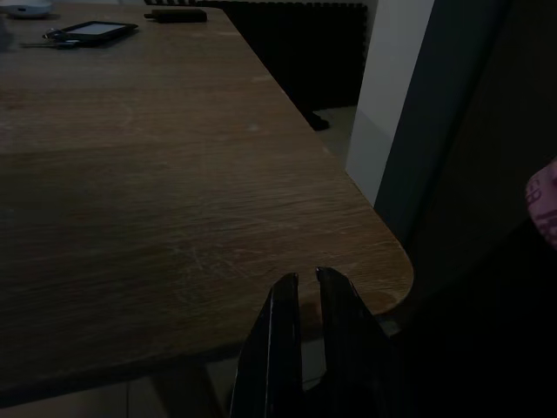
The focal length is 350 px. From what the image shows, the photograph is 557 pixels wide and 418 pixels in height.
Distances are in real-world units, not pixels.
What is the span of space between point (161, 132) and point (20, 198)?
3.62 inches

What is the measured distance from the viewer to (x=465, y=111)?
62.1cm

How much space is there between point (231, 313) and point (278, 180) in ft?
0.291

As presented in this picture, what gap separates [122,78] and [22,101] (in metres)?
0.083

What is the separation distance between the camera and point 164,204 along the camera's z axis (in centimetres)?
16.6

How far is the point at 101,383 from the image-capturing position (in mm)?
100

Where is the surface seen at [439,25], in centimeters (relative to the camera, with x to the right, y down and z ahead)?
(23.9, -26.8, 51.7)

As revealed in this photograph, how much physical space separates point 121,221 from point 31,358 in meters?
0.064

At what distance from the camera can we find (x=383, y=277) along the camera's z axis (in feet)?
0.449

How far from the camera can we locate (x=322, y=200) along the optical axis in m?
0.177

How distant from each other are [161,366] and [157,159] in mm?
128

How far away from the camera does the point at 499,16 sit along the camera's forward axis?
1.733ft

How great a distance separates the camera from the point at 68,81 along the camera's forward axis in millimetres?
303

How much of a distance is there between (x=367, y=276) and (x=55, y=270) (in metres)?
0.117

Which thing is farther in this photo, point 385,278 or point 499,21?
point 499,21

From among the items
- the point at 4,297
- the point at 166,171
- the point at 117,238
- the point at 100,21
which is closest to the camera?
the point at 4,297

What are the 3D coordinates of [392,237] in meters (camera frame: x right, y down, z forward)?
(0.051, 0.014, 0.157)

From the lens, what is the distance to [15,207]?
158 millimetres

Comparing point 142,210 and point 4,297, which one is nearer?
point 4,297

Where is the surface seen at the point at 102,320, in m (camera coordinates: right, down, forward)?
(-0.057, 0.037, 0.113)

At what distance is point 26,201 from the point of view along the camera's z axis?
0.162 m

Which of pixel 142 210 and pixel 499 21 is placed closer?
pixel 142 210

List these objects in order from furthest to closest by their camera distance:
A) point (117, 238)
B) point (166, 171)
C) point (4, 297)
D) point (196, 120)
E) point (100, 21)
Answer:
point (100, 21) > point (196, 120) > point (166, 171) > point (117, 238) > point (4, 297)
